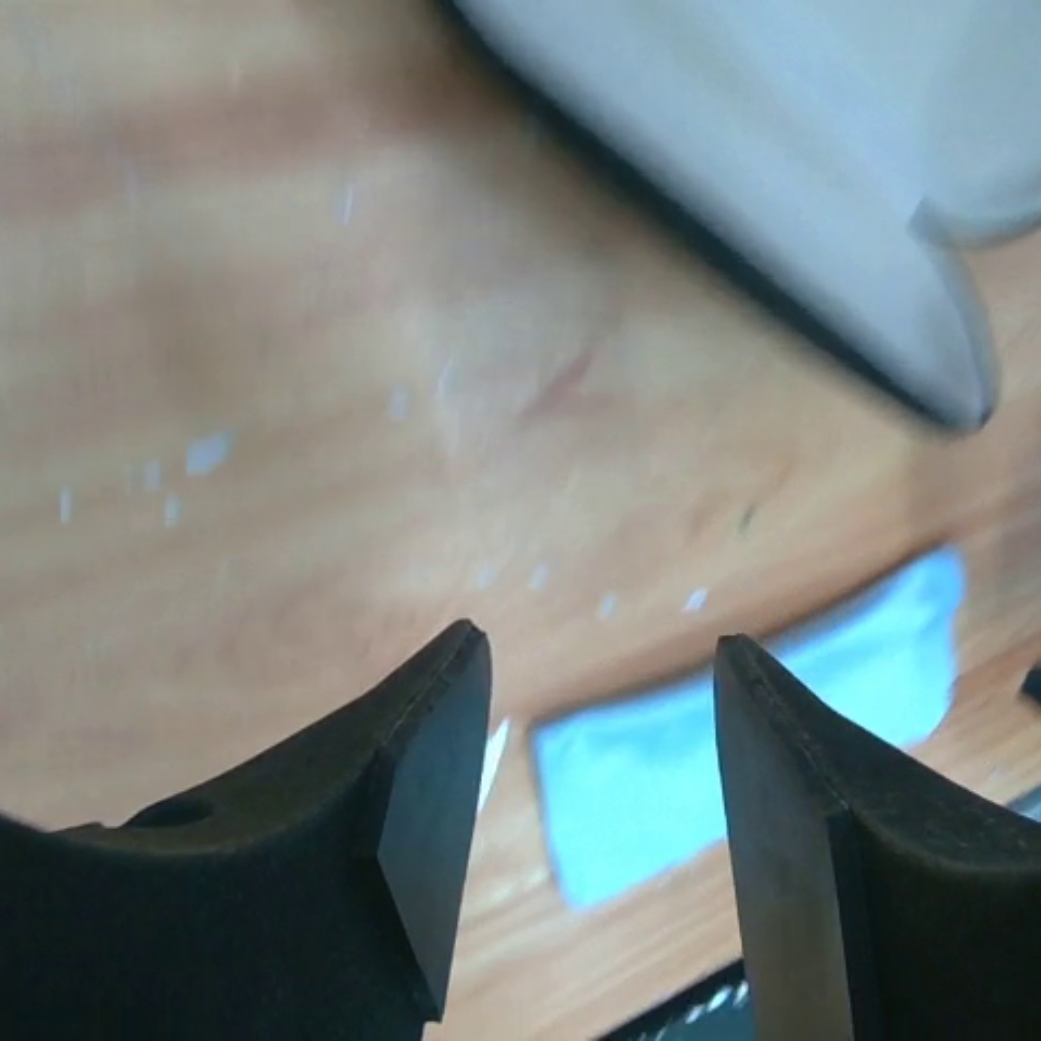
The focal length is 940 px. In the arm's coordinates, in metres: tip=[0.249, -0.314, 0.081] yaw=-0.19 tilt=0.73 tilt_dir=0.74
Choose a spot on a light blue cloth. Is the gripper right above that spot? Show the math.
Light blue cloth: pixel (627, 764)
Spot straight below the gripper: (453, 523)
Offset right in the image ≈ 0.047 m
Offset up in the image ≈ -0.075 m
Image right, in the arm's axes = (cos(yaw), sin(yaw)) = (cos(-0.19), sin(-0.19)) = (0.982, -0.189)
Image up, in the arm's axes = (-sin(yaw), cos(yaw)) = (0.189, 0.982)
Move = offset right × image right + offset up × image up = 0.047 × (0.982, -0.189) + (-0.075) × (0.189, 0.982) = (0.032, -0.083) m
Target = tip + move = (0.249, -0.314) + (0.032, -0.083) = (0.281, -0.397) m
Length of the move = √(0.032² + (-0.083)²) = 0.089 m
Lined up (within 0.02 m)? 0.089 ≥ 0.02, so no
